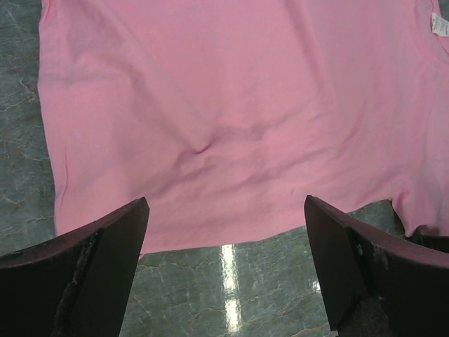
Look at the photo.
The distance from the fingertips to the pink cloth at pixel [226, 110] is 19.2cm.
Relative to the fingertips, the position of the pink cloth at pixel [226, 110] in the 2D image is higher.
